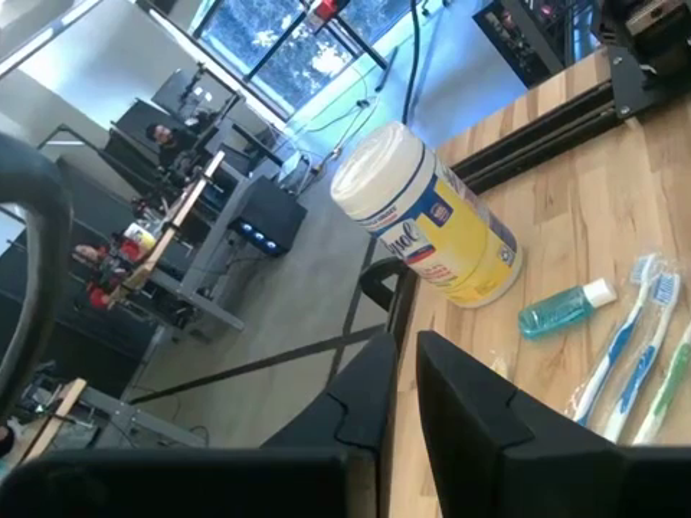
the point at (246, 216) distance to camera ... 12.4 ft.
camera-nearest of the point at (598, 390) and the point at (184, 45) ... The point at (598, 390).
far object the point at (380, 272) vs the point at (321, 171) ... The point at (321, 171).
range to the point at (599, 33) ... 1.6 ft.
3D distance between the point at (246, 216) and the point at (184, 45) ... 7.8 ft.
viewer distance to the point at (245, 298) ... 13.1 ft.
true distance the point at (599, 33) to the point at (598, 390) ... 1.2 ft.
